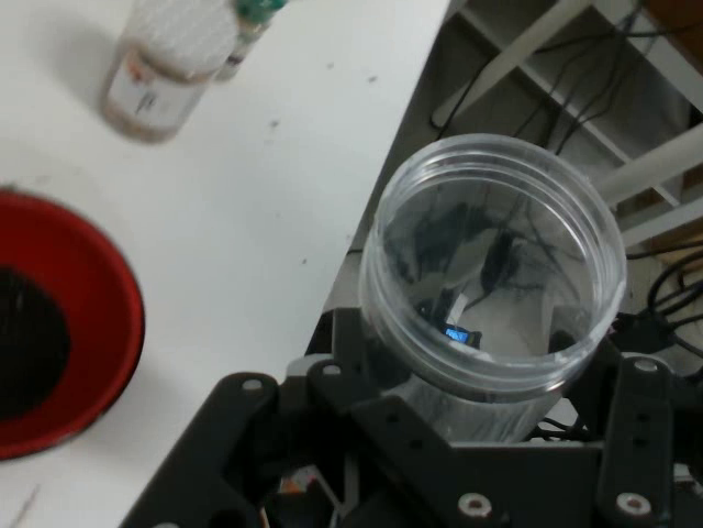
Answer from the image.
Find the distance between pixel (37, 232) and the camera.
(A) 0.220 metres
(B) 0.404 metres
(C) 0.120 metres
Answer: B
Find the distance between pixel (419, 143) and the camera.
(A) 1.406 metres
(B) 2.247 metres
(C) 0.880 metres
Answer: A
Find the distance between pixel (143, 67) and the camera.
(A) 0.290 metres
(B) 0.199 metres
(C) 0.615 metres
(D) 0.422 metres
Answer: D
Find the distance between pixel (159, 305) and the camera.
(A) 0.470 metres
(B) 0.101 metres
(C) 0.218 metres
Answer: A
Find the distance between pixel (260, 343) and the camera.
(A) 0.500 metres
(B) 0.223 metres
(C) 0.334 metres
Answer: A
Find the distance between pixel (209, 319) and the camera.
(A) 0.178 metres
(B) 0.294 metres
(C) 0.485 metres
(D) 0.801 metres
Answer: C
